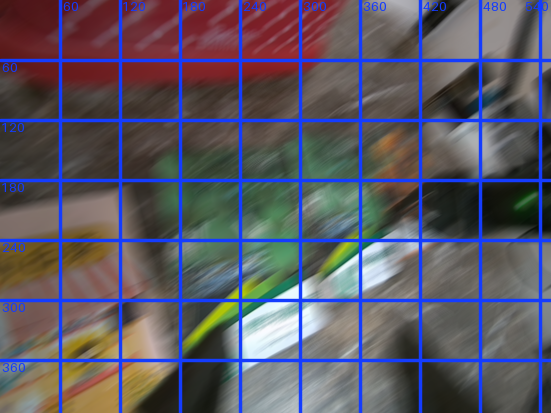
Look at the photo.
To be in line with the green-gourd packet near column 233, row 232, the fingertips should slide 7 centimetres left.
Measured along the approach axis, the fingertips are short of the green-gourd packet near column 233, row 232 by 11 centimetres.
